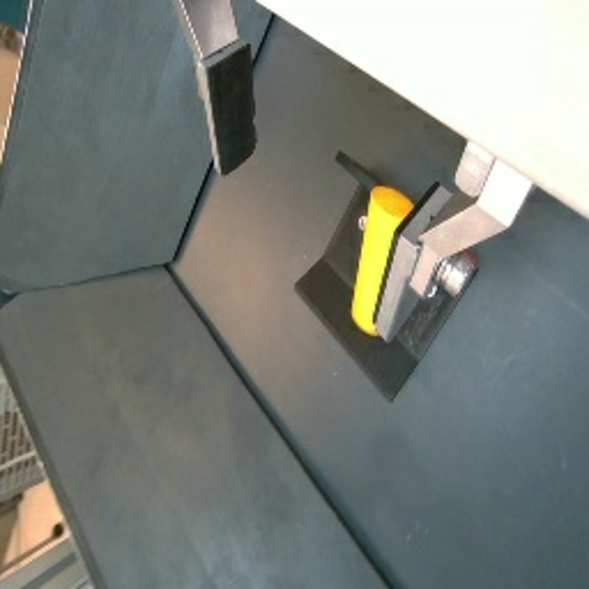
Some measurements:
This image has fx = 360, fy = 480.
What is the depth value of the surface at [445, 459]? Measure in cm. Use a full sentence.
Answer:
From the lens, the surface at [445, 459] is about 32.1 cm away.
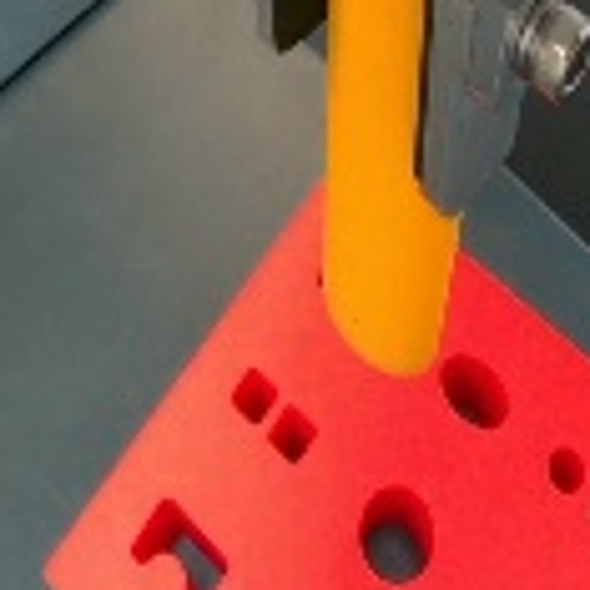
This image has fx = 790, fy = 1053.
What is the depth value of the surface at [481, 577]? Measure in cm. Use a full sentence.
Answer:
From the lens, the surface at [481, 577] is about 36.8 cm away.
